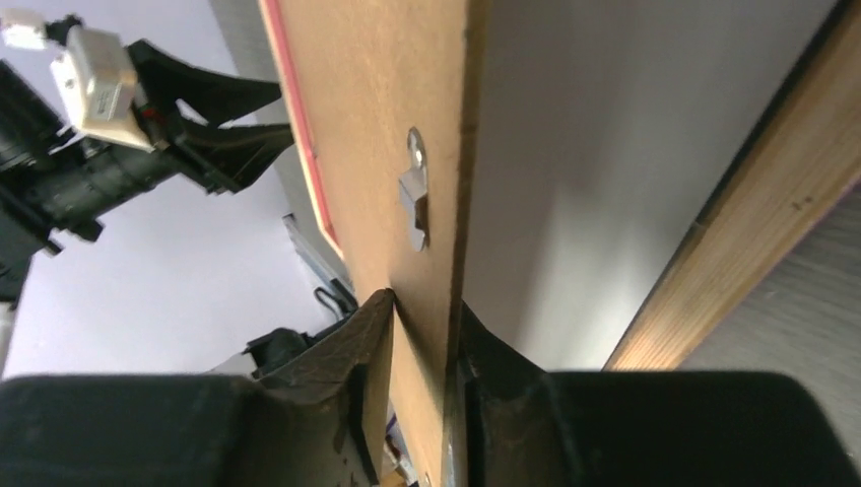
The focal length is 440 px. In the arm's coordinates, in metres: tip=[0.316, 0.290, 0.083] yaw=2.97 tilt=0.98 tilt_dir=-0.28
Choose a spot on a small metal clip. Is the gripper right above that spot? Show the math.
Small metal clip: pixel (413, 178)
Where the gripper would land: (561, 225)
Offset right in the image ≈ 0.016 m (measured in the arm's xy plane; from this camera angle, the point appears left of the landing spot)
Offset up in the image ≈ 0.065 m
Image right, in the arm's axes = (cos(yaw), sin(yaw)) = (cos(2.97), sin(2.97)) = (-0.985, 0.171)
Image up, in the arm's axes = (-sin(yaw), cos(yaw)) = (-0.171, -0.985)
Move = offset right × image right + offset up × image up = 0.016 × (-0.985, 0.171) + 0.065 × (-0.171, -0.985) = (-0.027, -0.061) m
Goal = tip + move = (0.316, 0.290) + (-0.027, -0.061) = (0.289, 0.229) m
Distance to move = √((-0.027)² + (-0.061)²) = 0.067 m
Lined up (within 0.02 m)? 0.067 ≥ 0.02, so no
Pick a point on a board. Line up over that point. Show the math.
Board: pixel (799, 169)
Where the gripper would land: (561, 225)
Offset right in the image ≈ 0.059 m
Offset up in the image ≈ 0.060 m
Image right, in the arm's axes = (cos(yaw), sin(yaw)) = (cos(2.97), sin(2.97)) = (-0.985, 0.171)
Image up, in the arm's axes = (-sin(yaw), cos(yaw)) = (-0.171, -0.985)
Move = offset right × image right + offset up × image up = 0.059 × (-0.985, 0.171) + 0.060 × (-0.171, -0.985) = (-0.068, -0.049) m
Goal = tip + move = (0.316, 0.290) + (-0.068, -0.049) = (0.248, 0.241) m
Distance to move = √((-0.068)² + (-0.049)²) = 0.084 m
Lined up before the move (within 0.02 m)? 0.084 ≥ 0.02, so no
